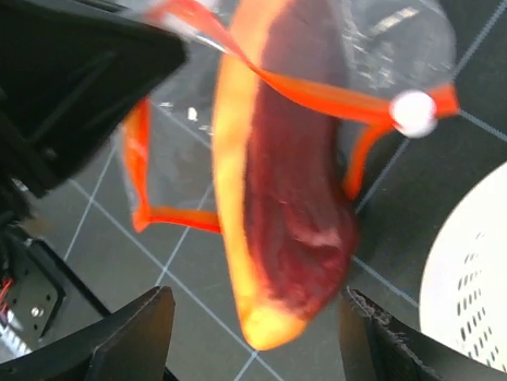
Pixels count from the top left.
Q: sideways offset the pale small ball vs gripper
A: 6.4 cm to the right.
Q: What is the remaining forward travel for the fingers to reach the pale small ball?
A: 7.1 cm.
